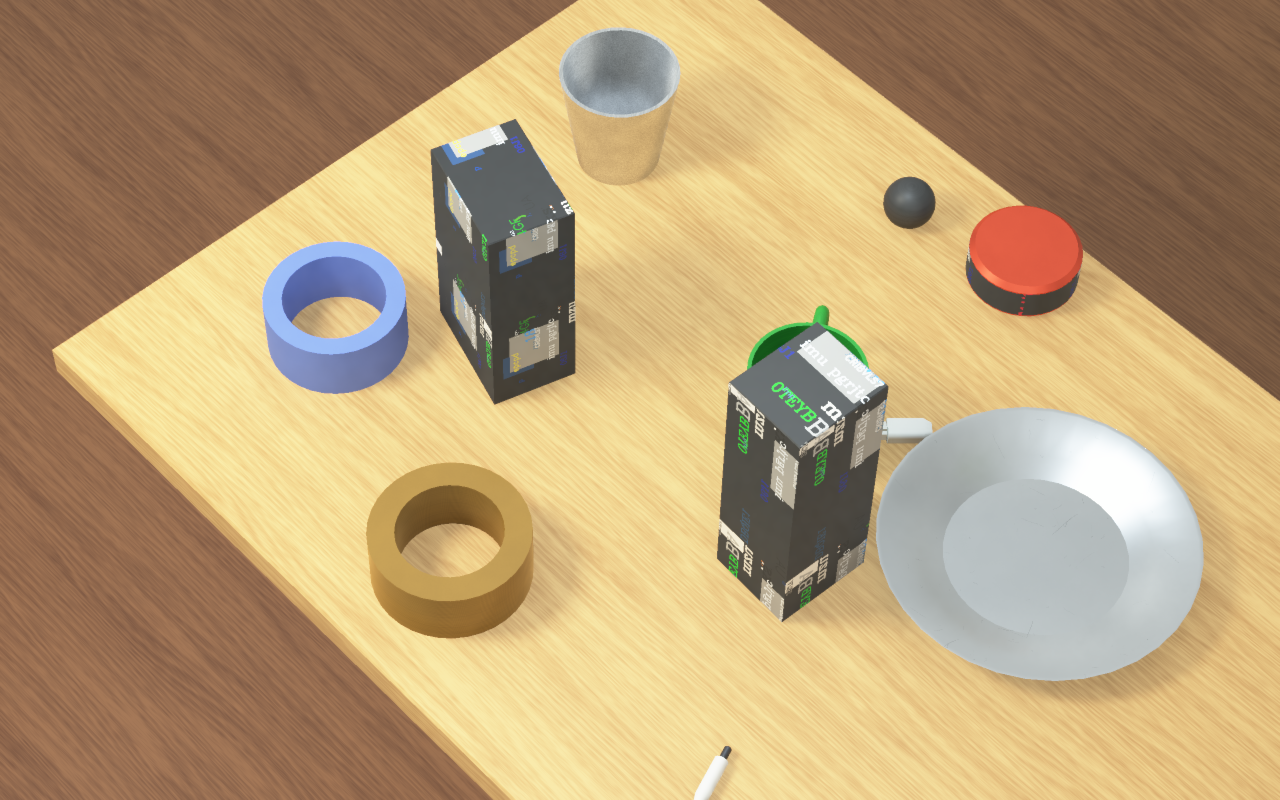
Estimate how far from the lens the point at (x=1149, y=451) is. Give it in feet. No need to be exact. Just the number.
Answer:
7
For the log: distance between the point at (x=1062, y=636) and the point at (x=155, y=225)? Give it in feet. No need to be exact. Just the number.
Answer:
4
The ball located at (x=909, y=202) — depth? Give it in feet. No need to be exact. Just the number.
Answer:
7
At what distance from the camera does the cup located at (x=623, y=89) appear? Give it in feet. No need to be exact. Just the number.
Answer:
8
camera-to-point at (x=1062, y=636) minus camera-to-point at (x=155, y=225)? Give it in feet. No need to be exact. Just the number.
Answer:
-3
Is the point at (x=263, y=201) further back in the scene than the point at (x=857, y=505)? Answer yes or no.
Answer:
Yes
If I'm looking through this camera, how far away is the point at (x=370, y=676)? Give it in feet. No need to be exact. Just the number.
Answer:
7
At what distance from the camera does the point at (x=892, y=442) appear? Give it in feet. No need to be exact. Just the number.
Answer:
7
